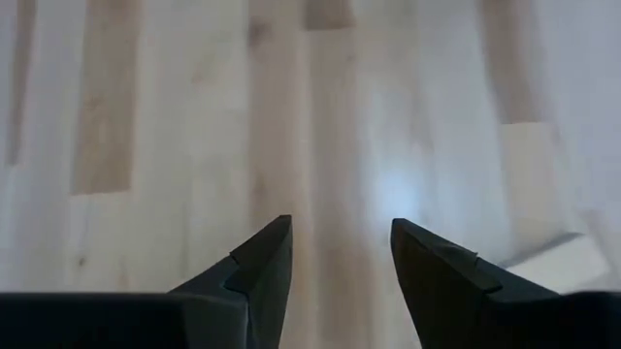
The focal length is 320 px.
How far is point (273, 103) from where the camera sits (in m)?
0.230

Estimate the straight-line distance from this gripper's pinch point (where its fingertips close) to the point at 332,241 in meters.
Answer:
0.104

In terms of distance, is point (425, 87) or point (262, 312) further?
point (425, 87)

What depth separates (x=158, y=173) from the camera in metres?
0.226

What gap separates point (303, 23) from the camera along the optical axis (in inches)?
9.43

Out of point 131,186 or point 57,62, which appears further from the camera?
point 57,62

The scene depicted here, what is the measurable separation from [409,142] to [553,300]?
0.597ft

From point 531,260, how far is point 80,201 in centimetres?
31.2

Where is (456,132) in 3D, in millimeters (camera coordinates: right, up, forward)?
(98, 31, 218)

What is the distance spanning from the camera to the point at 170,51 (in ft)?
0.797

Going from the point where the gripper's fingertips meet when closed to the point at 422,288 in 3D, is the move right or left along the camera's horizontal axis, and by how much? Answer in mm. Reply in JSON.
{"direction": "right", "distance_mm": 18}

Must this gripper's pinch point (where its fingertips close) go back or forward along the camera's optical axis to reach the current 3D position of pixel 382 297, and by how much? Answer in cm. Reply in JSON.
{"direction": "forward", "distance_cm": 9.3}

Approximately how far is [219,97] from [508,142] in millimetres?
207

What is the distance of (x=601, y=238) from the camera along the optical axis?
0.655ft

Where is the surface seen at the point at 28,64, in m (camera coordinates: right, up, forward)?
(-0.228, 0.090, 0.249)

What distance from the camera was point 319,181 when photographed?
0.715ft

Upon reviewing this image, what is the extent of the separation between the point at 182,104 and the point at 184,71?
0.027 meters

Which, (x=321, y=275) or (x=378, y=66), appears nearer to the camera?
(x=321, y=275)

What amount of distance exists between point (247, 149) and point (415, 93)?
0.413 ft

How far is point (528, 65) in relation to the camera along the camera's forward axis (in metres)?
0.222

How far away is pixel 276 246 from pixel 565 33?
10.55 inches

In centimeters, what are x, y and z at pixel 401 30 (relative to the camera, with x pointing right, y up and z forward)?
(6.5, 10.9, 23.3)

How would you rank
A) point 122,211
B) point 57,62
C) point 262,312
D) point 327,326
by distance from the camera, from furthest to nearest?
point 57,62 > point 122,211 > point 327,326 > point 262,312

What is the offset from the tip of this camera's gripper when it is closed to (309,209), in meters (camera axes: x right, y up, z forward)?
(-0.014, -0.004, 0.106)

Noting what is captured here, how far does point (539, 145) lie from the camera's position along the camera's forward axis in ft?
0.697

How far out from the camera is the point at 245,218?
217 millimetres

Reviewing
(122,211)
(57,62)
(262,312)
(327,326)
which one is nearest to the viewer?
(262,312)
